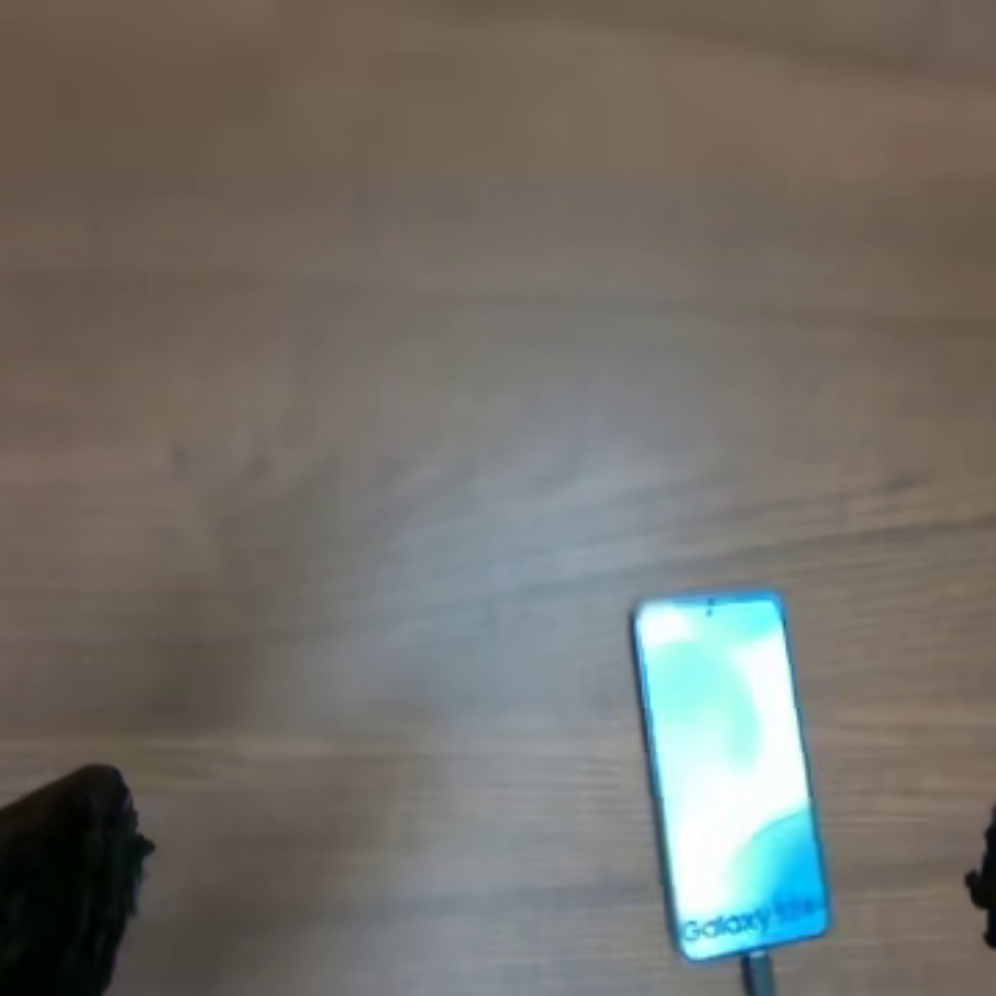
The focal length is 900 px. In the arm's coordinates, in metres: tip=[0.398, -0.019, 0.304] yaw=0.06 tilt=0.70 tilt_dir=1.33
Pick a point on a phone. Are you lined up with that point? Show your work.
Phone: at (745, 872)
Where the gripper would land if it went straight down: (397, 719)
Gap right in the image ≈ 0.158 m
Gap up in the image ≈ -0.068 m
Image right, in the arm's axes = (cos(yaw), sin(yaw)) = (cos(0.06), sin(0.06)) = (0.998, 0.060)
Image up, in the arm's axes = (-sin(yaw), cos(yaw)) = (-0.060, 0.998)
Move = gap right · image right + gap up · image up = 0.158 · (0.998, 0.060) + (-0.068) · (-0.060, 0.998) = (0.162, -0.058) m
Target = tip + move = (0.398, -0.019) + (0.162, -0.058) = (0.560, -0.077) m
Distance to move = √(0.162² + (-0.058)²) = 0.172 m
Lined up (within 0.02 m)? 0.172 ≥ 0.02, so no
